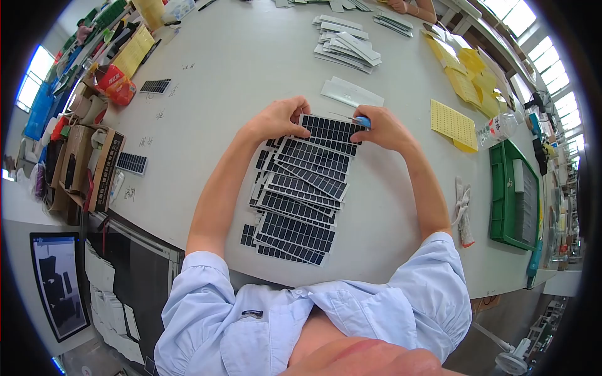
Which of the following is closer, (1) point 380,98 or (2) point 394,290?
(2) point 394,290

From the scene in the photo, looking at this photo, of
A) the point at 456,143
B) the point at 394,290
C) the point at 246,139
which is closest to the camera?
the point at 394,290

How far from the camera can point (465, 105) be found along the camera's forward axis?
40.9cm

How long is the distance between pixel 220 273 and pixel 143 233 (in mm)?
285

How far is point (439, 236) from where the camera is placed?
0.272 m

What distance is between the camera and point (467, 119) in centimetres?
37.9

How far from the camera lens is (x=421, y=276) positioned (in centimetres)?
20.5

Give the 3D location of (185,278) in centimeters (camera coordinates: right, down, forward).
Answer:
(-13.6, 10.4, 18.9)

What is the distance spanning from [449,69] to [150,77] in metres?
0.972

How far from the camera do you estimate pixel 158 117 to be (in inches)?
14.58

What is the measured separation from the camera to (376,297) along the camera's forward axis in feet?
0.597

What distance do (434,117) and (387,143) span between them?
25.8 centimetres

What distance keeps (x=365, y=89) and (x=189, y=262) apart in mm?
497

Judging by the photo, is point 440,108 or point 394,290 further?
point 440,108

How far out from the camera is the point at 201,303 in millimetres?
171

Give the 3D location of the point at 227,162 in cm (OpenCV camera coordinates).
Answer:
(-10.9, -4.9, 28.6)

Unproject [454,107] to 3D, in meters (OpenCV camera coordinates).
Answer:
(0.487, -0.266, 0.403)

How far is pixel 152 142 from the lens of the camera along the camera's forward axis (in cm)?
36.5

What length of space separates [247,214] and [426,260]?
320mm

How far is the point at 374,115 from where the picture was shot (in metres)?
0.305

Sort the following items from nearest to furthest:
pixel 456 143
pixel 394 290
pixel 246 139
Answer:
pixel 394 290
pixel 246 139
pixel 456 143

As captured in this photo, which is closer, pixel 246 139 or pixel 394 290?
pixel 394 290

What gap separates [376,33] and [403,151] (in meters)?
0.441
